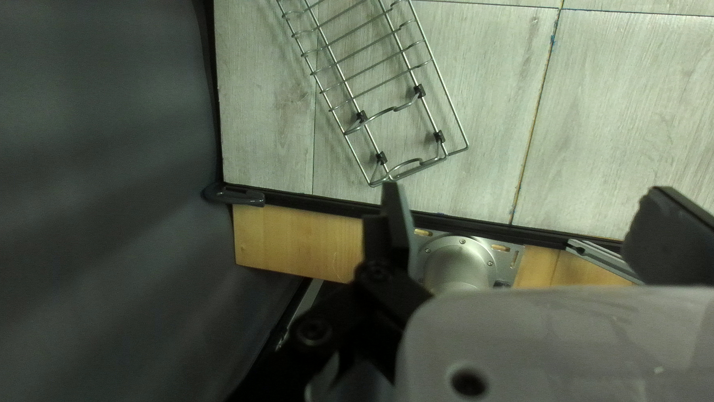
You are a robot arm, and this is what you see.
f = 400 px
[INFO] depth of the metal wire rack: 56.1 cm.
